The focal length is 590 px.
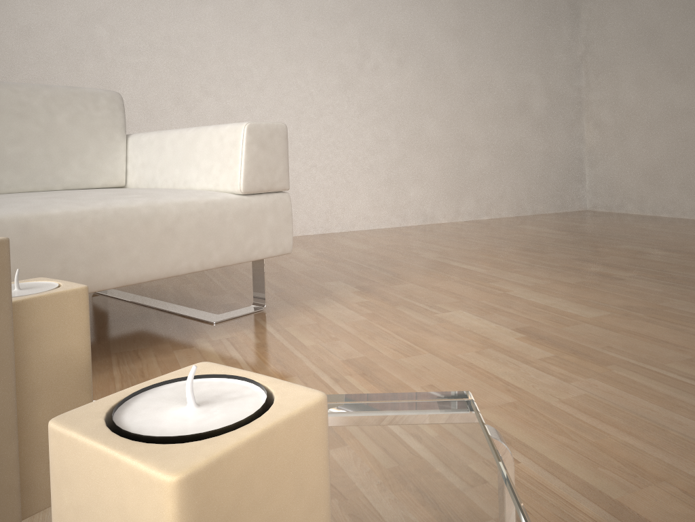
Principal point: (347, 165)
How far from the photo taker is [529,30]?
4.35m

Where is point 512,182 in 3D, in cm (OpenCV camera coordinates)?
(119, 12, 428)

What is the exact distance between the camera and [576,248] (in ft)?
9.23

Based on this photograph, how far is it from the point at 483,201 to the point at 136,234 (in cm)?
315

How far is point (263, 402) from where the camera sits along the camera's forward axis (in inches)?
7.9

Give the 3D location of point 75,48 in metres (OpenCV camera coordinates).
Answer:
(-1.43, -0.62, 3.14)

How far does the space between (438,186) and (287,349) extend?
269cm

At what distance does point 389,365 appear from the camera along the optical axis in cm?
133

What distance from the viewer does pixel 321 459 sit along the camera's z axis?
0.66 feet

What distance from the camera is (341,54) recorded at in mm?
3748

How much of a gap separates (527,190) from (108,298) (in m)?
3.12

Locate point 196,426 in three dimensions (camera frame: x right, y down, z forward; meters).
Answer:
(-0.05, 0.08, 0.18)

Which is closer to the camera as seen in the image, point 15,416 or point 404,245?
point 15,416

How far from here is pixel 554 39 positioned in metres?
4.44

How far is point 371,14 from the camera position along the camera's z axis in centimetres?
383

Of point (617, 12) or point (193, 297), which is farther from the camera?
point (617, 12)

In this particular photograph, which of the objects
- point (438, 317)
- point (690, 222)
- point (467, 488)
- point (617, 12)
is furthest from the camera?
point (617, 12)

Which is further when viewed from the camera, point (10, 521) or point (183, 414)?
point (10, 521)

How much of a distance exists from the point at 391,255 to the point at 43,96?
5.32 feet

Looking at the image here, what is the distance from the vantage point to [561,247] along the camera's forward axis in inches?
113

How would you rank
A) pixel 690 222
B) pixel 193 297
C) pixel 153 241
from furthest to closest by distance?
pixel 690 222
pixel 193 297
pixel 153 241

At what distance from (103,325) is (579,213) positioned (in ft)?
11.6

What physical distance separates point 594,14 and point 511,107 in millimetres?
982
